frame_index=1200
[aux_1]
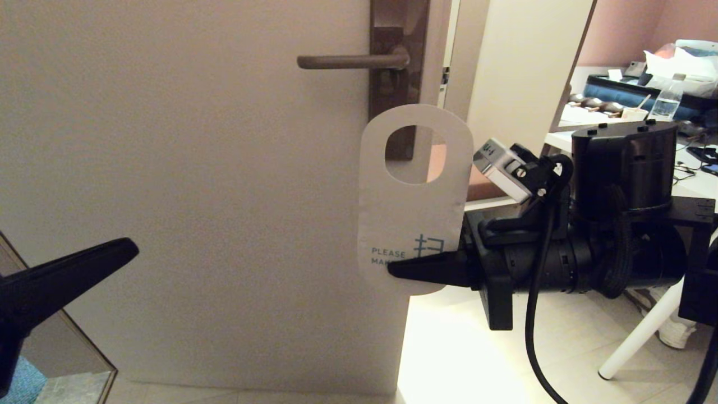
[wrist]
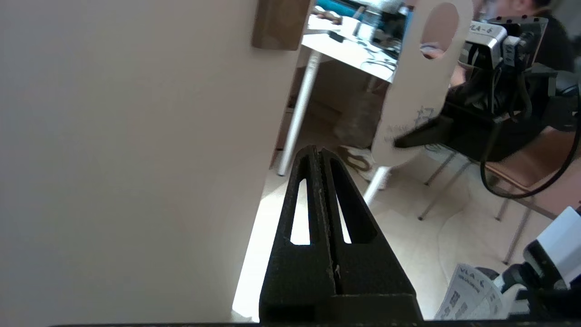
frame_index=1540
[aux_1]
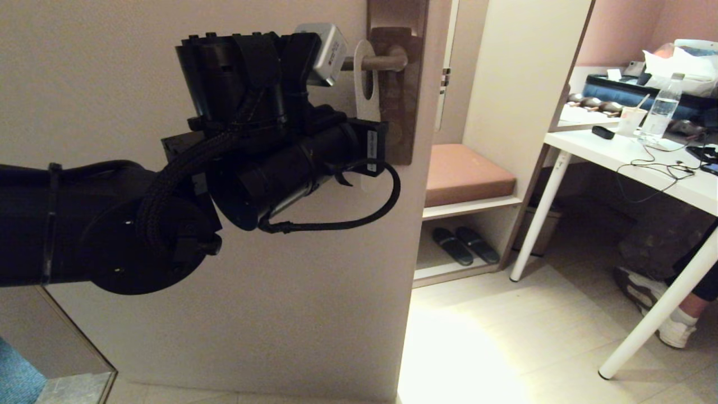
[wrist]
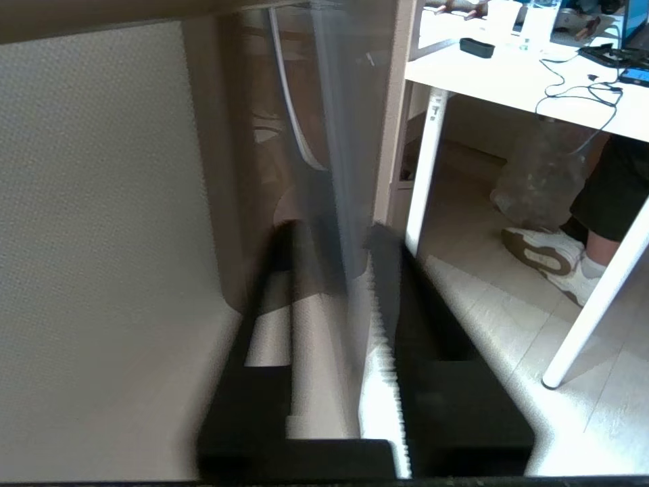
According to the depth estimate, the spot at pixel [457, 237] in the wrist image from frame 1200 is 5.2 ft from the camera.
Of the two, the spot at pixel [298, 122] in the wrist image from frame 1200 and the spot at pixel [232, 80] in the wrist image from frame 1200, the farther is the spot at pixel [298, 122] in the wrist image from frame 1200.
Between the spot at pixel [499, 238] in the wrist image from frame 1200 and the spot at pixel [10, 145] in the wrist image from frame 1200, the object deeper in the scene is the spot at pixel [499, 238] in the wrist image from frame 1200.
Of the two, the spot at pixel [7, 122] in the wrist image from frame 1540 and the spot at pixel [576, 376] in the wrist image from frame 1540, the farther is the spot at pixel [576, 376] in the wrist image from frame 1540.
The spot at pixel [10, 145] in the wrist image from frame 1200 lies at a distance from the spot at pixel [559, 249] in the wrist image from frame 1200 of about 2.5 ft.
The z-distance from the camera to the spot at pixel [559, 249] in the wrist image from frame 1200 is 1.6 ft.
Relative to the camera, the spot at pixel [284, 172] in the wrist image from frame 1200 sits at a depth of 5.2 ft.
